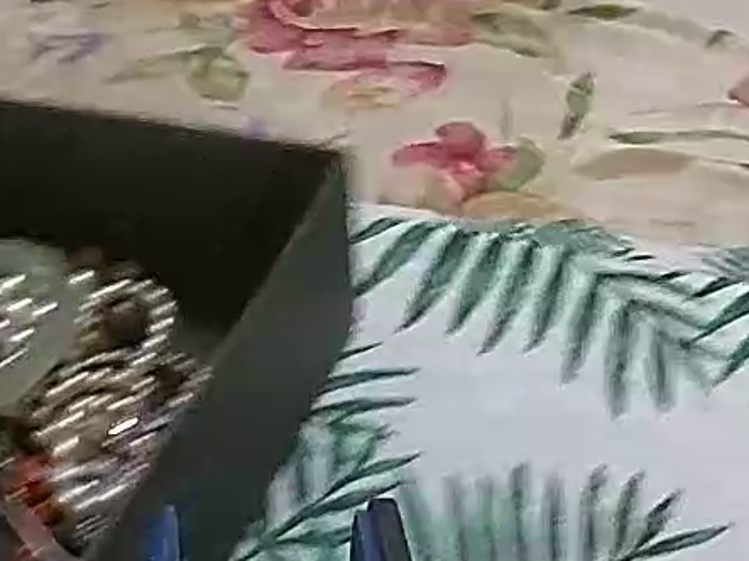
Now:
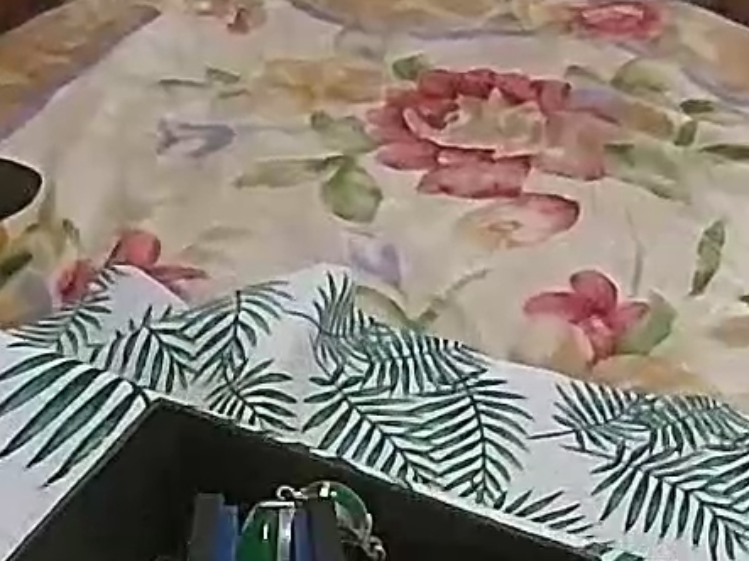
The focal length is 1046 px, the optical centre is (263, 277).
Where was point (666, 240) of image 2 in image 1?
[535, 92]
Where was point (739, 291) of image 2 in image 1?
[609, 131]
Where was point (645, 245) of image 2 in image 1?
[512, 98]
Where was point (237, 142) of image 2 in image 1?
[107, 46]
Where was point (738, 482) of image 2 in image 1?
hidden
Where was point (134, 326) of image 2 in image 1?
hidden
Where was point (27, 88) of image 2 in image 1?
out of view
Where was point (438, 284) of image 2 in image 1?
hidden
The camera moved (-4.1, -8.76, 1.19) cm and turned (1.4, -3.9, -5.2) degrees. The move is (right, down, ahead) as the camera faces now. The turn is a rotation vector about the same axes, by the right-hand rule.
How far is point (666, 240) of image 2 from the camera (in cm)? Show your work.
In image 1: (535, 92)
Lens distortion: too large to triangulate
Depth ≈ 90.0 cm
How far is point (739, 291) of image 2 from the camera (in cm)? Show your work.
In image 1: (609, 131)
Lens distortion: too large to triangulate
Depth ≈ 83.6 cm
